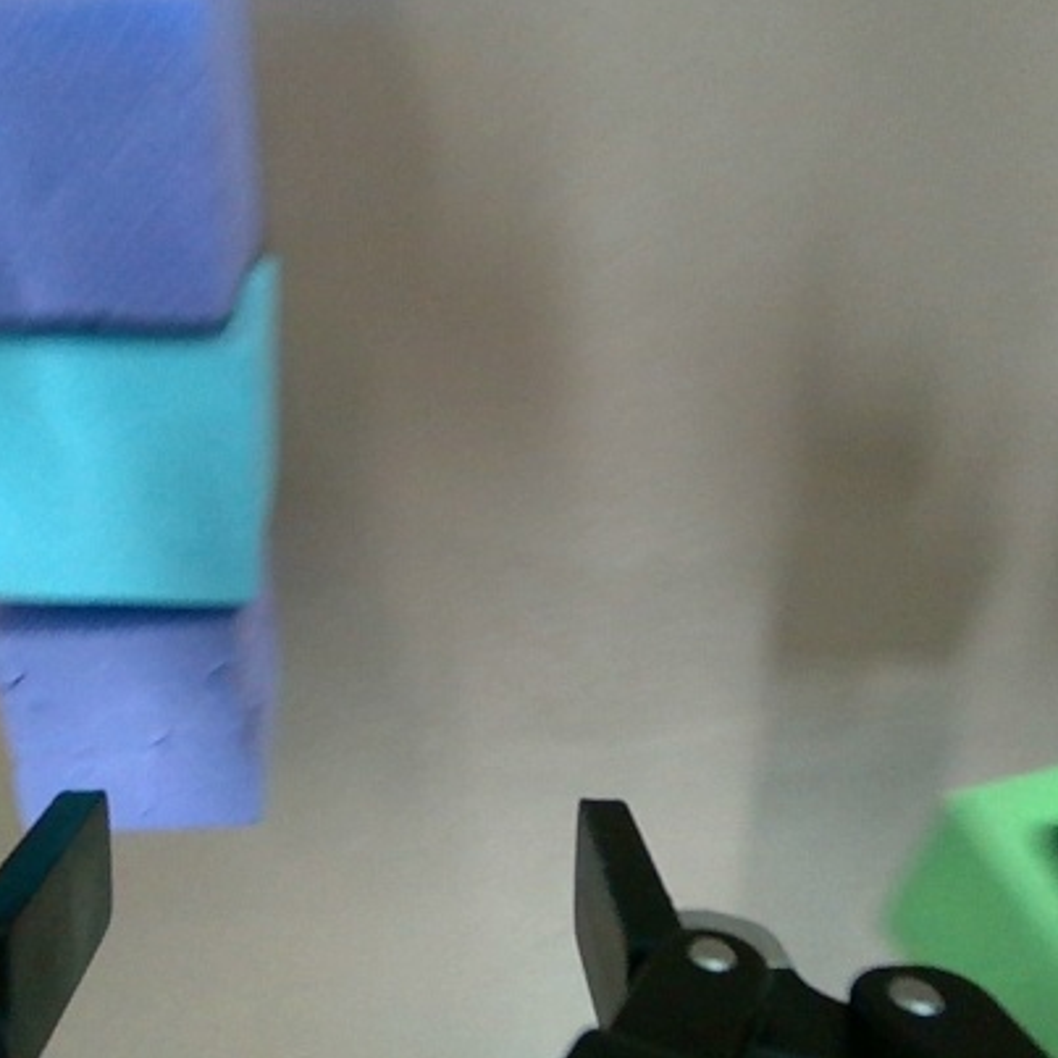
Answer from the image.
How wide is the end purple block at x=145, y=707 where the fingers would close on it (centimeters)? Best guess: 6.2 centimeters.
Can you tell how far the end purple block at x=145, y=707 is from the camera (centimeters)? I'd say 23.5 centimeters.
